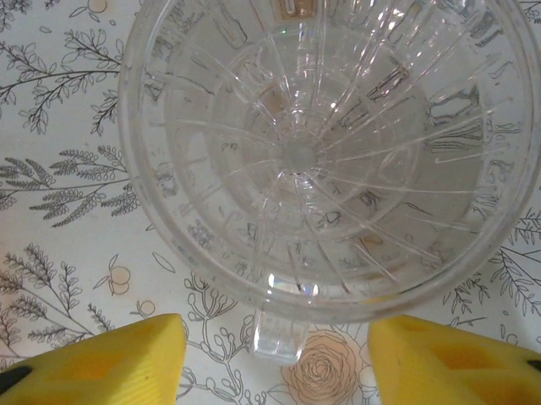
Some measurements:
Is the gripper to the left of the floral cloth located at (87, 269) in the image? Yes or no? no
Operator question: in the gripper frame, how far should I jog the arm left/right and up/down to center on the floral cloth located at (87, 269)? 9.0 cm to the left; 2.4 cm down.
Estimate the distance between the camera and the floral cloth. Around 15.7 cm.
